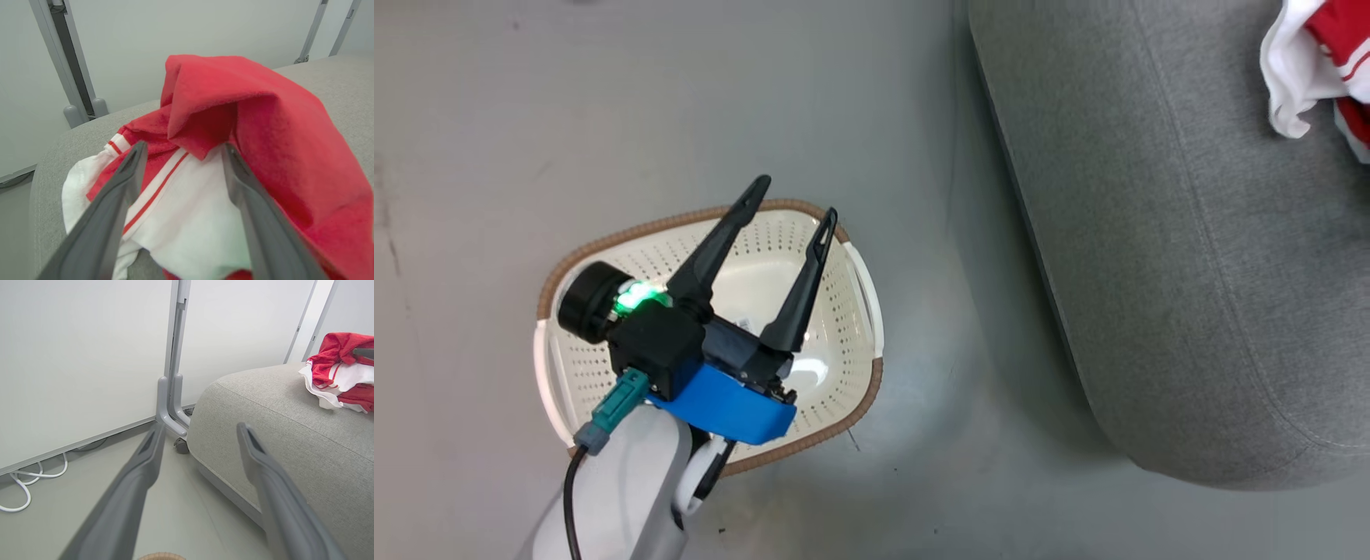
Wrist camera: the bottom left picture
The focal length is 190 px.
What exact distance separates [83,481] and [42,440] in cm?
15.7

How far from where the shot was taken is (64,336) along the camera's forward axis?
1.462ft

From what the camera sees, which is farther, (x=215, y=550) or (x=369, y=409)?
(x=215, y=550)

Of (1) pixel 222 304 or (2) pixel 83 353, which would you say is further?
(1) pixel 222 304

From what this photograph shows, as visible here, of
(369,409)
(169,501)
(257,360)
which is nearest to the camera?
(369,409)

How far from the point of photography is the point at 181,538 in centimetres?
46.8

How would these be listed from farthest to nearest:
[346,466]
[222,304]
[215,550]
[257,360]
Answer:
1. [257,360]
2. [222,304]
3. [215,550]
4. [346,466]

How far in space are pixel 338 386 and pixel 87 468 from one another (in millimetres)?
698

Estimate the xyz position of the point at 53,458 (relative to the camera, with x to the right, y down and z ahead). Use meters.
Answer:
(-0.416, 0.121, 0.630)

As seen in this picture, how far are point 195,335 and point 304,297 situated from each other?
3.233 feet

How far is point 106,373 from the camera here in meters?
0.554

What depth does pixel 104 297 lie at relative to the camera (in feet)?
1.499

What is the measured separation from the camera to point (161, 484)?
1.954 feet

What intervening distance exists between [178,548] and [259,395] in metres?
0.399

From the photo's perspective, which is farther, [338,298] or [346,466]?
[338,298]

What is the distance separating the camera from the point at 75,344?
0.468 meters

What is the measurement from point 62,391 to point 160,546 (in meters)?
0.445

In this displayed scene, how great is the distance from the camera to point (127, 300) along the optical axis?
49.3cm

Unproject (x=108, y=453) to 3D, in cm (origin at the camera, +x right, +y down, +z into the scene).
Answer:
(-26.9, 11.5, 68.3)

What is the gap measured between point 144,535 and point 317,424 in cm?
45.5

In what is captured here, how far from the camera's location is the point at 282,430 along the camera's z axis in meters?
0.341

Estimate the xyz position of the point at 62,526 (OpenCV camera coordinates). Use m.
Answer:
(-0.289, 0.250, 0.467)

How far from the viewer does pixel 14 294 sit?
35.6 centimetres
